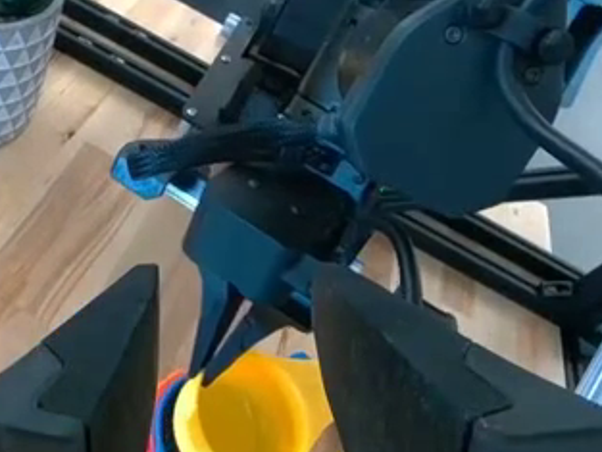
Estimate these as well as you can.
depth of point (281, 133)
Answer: 27.8 centimeters
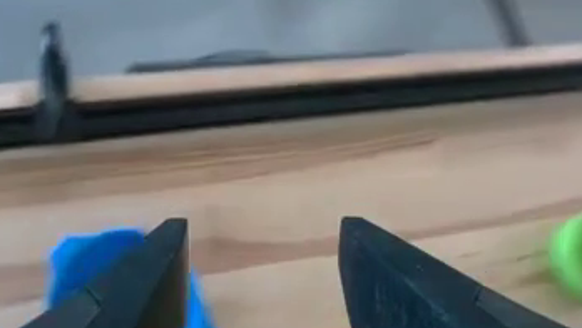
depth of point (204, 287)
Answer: 33.0 centimeters
